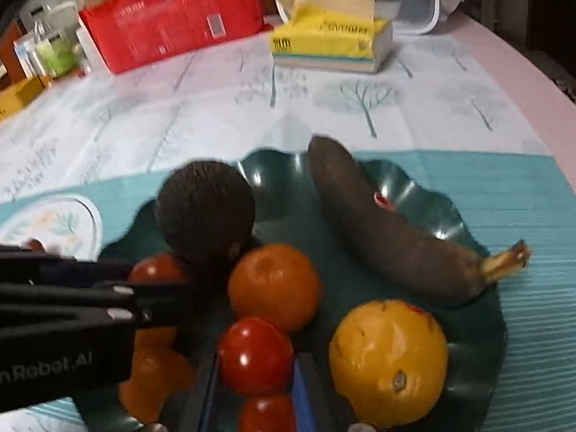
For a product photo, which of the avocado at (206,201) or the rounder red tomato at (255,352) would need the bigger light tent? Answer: the avocado
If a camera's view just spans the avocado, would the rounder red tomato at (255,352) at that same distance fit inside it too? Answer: yes
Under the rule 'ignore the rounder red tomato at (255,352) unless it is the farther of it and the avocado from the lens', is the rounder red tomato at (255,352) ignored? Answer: yes
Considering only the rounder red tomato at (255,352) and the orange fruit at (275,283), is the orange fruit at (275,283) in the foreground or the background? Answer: the background
